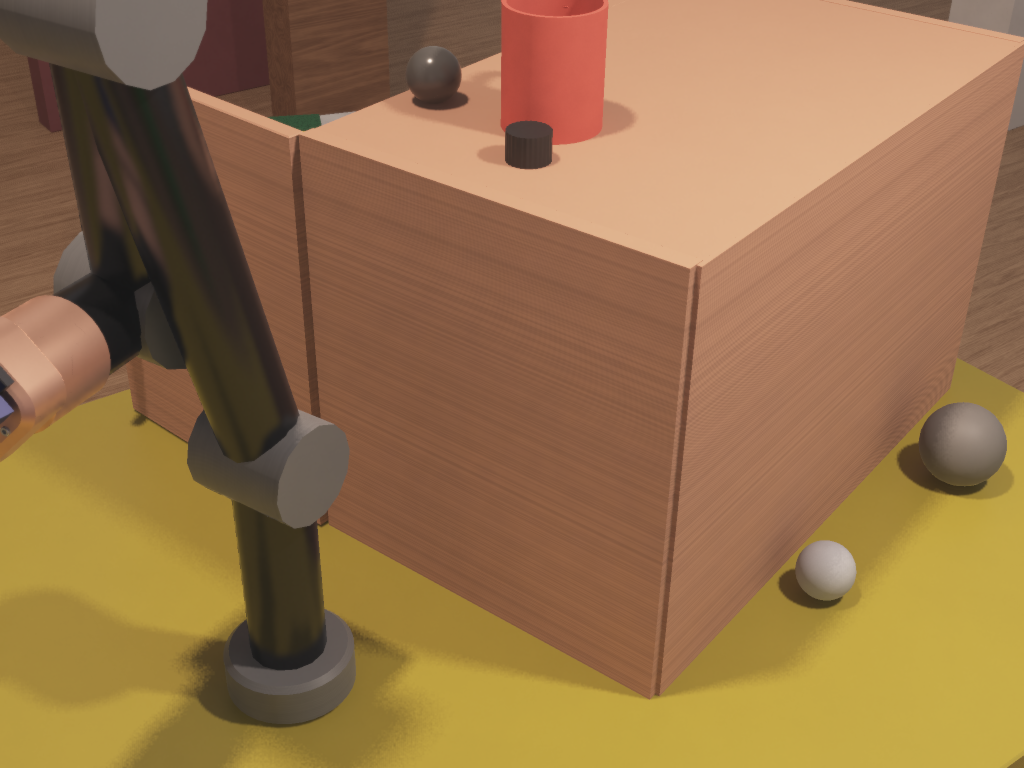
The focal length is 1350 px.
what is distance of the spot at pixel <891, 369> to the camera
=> 1104 millimetres or so.
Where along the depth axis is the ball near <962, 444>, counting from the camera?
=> The depth is 1100 millimetres.
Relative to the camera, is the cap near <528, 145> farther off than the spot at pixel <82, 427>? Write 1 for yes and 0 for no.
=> 0
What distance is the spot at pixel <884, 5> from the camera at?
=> Looks like 4725 millimetres.
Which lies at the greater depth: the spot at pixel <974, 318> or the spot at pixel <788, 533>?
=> It would be the spot at pixel <974, 318>.
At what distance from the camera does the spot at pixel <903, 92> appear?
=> 991 millimetres.
